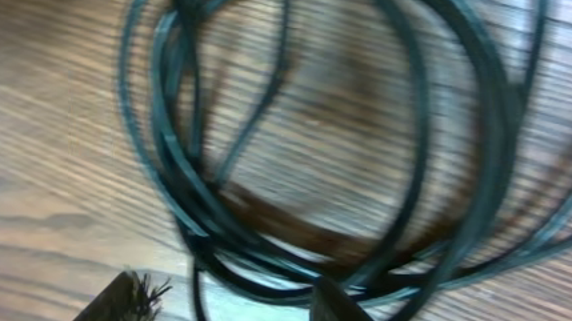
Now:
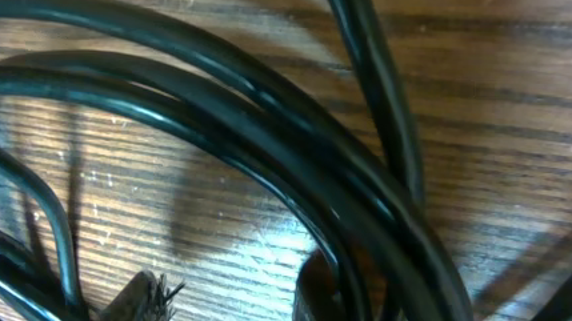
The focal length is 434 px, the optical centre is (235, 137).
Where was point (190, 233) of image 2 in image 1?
[393, 122]
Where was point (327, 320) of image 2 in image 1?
on the gripper
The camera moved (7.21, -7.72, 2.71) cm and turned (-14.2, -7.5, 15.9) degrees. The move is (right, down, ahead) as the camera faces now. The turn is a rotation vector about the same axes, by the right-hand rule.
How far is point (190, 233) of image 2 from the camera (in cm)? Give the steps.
Same point in image 1: (393, 122)
Lens distortion: small
With the camera's turn undone = (393, 122) rotated by (14.2, 7.5, -15.9) degrees = (444, -49)
Shift in y = -49 − 233 = -282 px
Pixels from centre = -49 − 137 = -186 px
Depth = (focal length × move down − pixels from centre × move ahead) ÷ shift = (434 × (-7.72) − (-186) × 2.71) ÷ (-282) = (-3350.48 − (-504.06)) ÷ (-282) = -2846.42 ÷ (-282) = 10.1 cm
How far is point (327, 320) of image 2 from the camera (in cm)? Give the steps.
Same point in image 1: it moves with the camera, so can't triangulate
Depth by eye ≈ 7.2 cm
